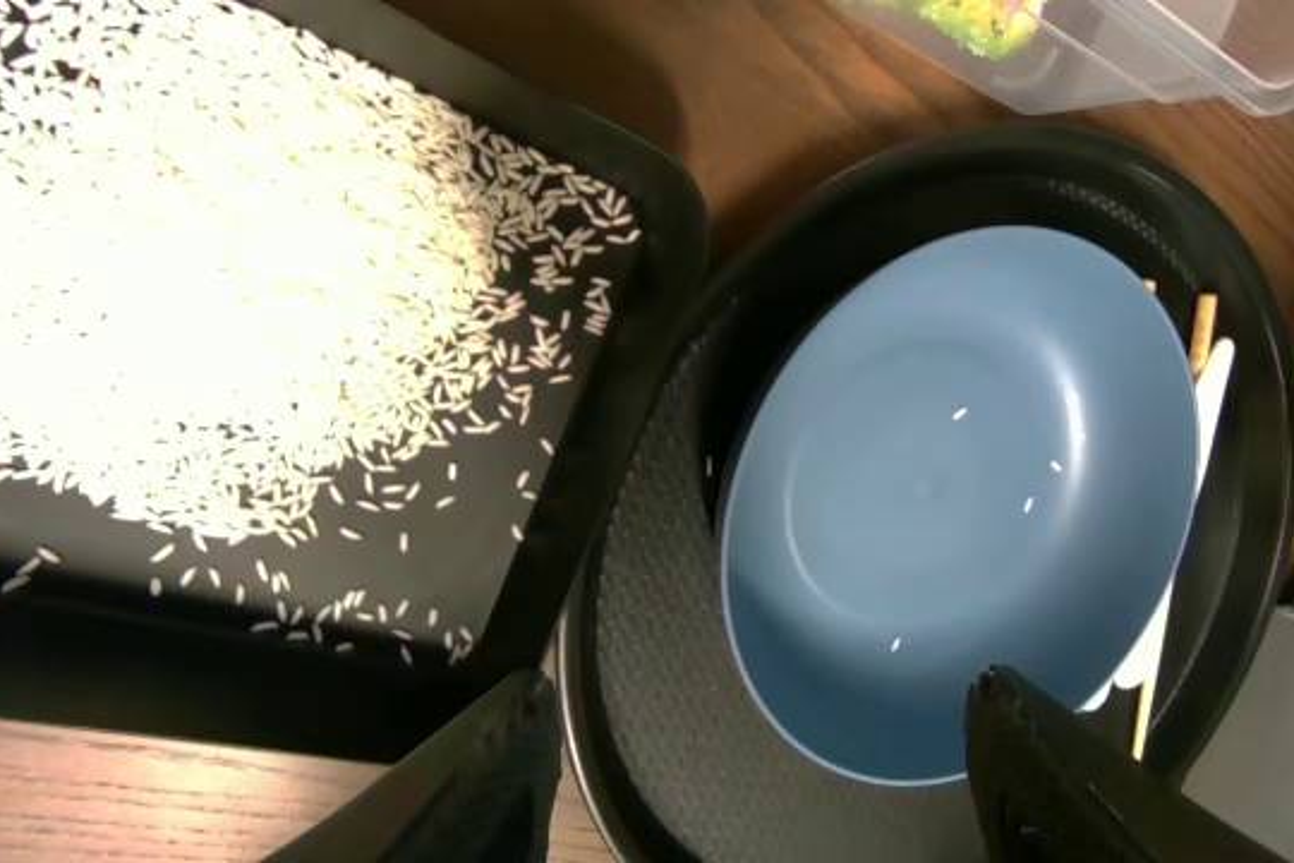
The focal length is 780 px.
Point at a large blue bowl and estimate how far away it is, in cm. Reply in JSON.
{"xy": [959, 487], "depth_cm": 31.8}
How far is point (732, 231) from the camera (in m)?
0.26
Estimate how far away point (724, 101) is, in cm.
25.1
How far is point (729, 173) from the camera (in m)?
0.26
